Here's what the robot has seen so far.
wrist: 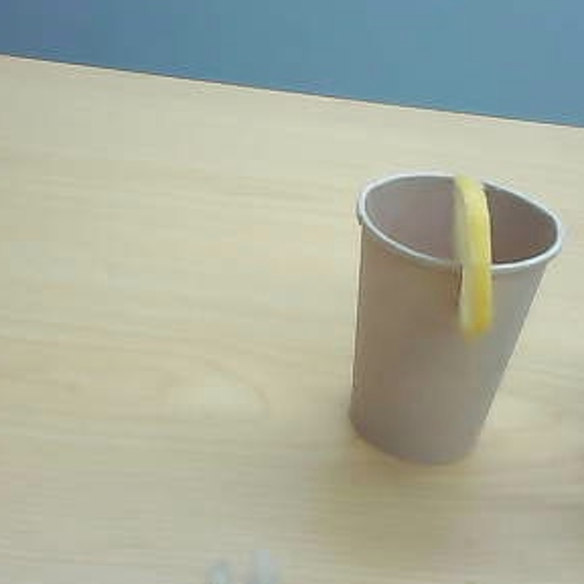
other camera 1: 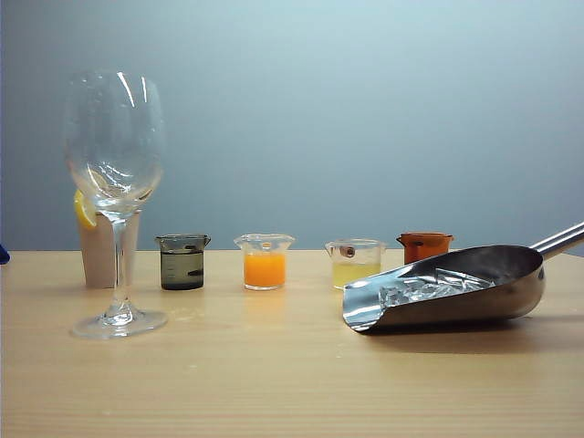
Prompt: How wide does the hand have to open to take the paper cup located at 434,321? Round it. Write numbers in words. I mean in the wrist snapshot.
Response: six centimetres

